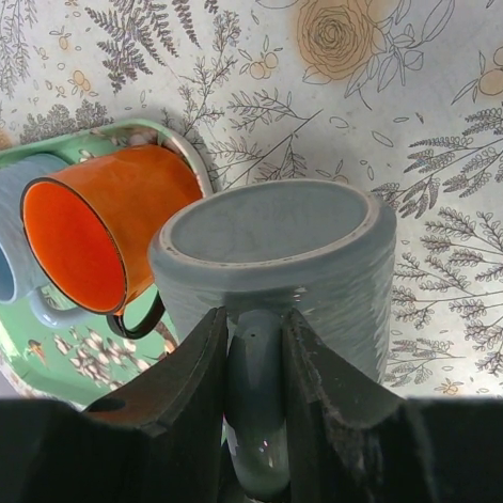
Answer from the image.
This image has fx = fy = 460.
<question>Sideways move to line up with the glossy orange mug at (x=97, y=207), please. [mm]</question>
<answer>Left 83 mm</answer>
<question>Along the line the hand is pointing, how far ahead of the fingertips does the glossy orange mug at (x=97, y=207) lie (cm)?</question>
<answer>9.5 cm</answer>
